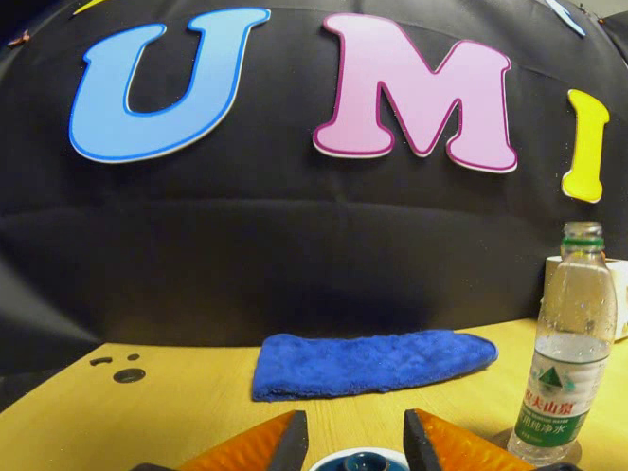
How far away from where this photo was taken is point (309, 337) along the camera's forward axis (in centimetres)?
45.9

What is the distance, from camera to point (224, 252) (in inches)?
16.45

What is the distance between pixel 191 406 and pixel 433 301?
40.9 cm

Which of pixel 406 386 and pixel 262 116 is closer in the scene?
pixel 406 386

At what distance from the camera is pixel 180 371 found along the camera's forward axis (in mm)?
389

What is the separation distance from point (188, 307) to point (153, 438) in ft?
0.836

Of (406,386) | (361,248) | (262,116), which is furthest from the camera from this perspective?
(361,248)

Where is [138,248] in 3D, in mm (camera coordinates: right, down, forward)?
(-269, 14, 404)

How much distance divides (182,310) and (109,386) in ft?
0.627

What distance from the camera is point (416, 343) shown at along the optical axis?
40.8 cm

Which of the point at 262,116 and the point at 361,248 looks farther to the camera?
the point at 361,248

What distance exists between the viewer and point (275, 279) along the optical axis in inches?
17.08

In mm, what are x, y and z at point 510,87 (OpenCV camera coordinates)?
(334, -322, 395)

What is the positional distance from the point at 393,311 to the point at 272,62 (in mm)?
478

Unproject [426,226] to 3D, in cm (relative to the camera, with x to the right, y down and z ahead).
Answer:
(16.8, -1.9, 42.9)

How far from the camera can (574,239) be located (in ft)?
0.446

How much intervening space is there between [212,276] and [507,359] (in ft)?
1.558

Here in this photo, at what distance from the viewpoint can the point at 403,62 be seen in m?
0.379

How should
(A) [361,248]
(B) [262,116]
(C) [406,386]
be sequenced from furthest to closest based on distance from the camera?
1. (A) [361,248]
2. (B) [262,116]
3. (C) [406,386]

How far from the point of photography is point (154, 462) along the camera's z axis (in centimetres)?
17.1

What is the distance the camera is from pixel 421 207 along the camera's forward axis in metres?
0.422

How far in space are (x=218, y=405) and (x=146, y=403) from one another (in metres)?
0.102

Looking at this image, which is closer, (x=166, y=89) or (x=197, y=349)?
(x=166, y=89)
